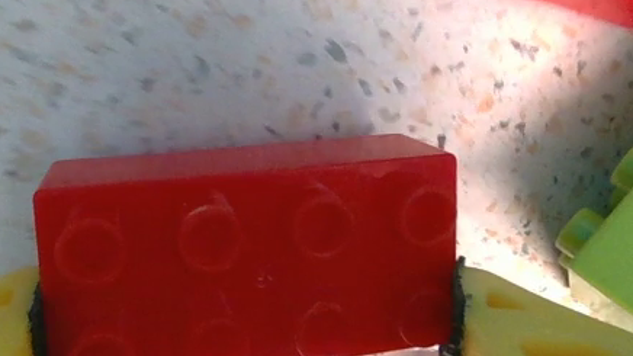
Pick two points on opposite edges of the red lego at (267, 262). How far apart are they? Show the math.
True size: about 6.2 cm
Endpoints: (41, 282), (454, 247)
Size in the image = sqrt((454 - 41)^2 + (282 - 247)^2) = 414 px
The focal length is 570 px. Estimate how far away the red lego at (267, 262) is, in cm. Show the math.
Distance = focal length * true size / size in the image = 570 * 6.2 / 414 = 8.5 cm
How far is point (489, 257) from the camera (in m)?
0.120
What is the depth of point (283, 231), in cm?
8.4
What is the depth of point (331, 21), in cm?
11.1
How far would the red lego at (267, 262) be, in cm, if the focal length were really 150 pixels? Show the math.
Distance = focal length * true size / size in the image = 150 * 6.2 / 414 = 2.2 cm
